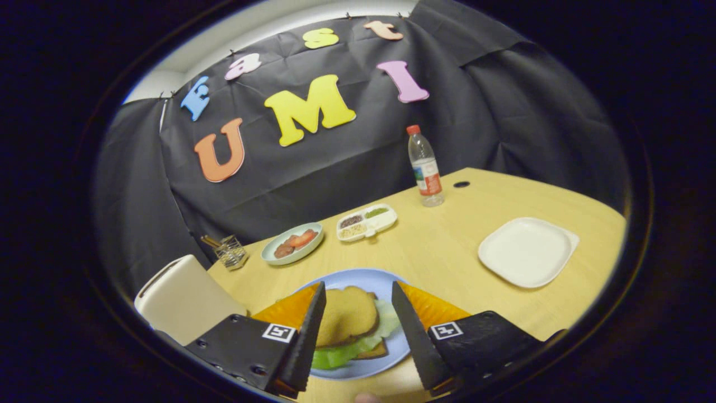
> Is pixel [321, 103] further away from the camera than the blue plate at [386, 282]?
yes
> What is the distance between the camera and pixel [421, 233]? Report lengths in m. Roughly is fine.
Roughly 0.35 meters.
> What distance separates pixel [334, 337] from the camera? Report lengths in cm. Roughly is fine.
It's roughly 12 centimeters from the lens.
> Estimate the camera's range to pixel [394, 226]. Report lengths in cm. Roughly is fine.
Somewhere near 43 centimeters.
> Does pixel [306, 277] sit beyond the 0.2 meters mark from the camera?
yes
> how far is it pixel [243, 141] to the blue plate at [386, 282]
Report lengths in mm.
I'd say 875 millimeters.
